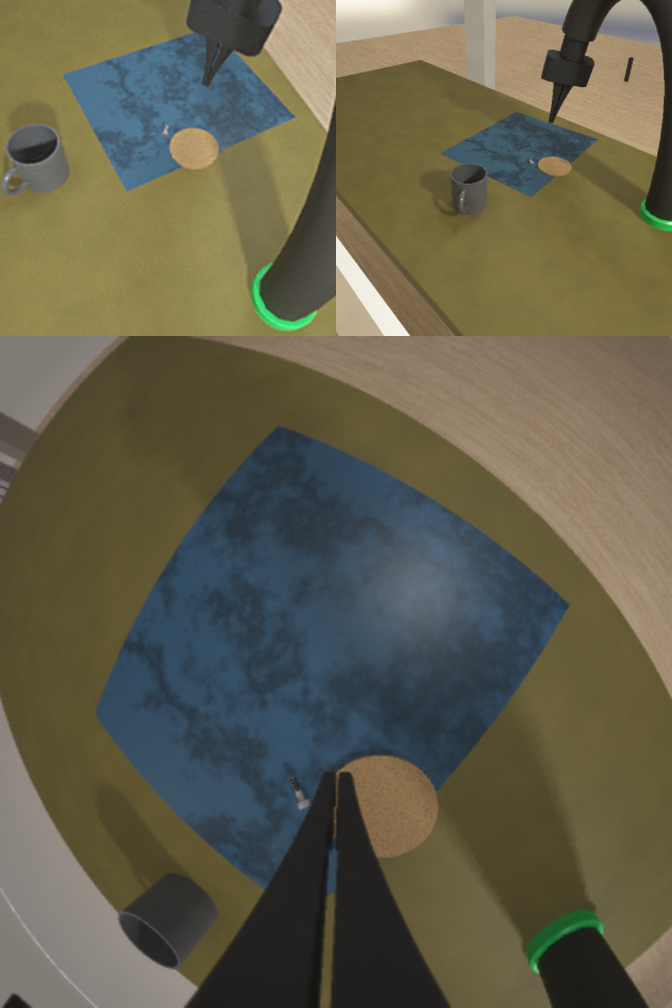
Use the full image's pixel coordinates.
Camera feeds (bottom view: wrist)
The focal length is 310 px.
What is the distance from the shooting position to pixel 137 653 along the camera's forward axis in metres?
0.265

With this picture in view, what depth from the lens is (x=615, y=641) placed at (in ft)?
0.604

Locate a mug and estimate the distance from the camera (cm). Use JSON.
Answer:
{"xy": [170, 918], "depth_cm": 20.2}

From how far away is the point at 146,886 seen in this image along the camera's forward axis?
278 millimetres

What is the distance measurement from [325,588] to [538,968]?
42.8 cm

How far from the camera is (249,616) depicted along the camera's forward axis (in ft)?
0.788

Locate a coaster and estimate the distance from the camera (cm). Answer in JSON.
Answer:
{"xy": [392, 802], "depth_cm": 21.6}

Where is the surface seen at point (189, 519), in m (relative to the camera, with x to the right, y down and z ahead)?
(-0.141, -0.145, 0.254)

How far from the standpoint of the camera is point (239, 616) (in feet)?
0.794

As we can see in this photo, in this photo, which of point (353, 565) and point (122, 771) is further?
point (122, 771)

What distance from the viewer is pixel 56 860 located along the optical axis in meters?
0.327

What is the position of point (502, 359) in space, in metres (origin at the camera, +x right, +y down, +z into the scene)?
(0.741, -1.440, 0.770)

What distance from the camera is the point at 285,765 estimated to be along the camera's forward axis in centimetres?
23.6

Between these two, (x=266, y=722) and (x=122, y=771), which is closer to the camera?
(x=266, y=722)

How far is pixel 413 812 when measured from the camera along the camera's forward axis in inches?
8.41

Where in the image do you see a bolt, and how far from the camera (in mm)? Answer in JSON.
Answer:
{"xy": [299, 794], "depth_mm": 225}

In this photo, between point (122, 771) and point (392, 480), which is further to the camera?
point (122, 771)

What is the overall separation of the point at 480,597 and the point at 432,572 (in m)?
0.039

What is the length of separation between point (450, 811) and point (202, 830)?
0.223 metres

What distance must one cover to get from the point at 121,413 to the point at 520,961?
35.53 inches
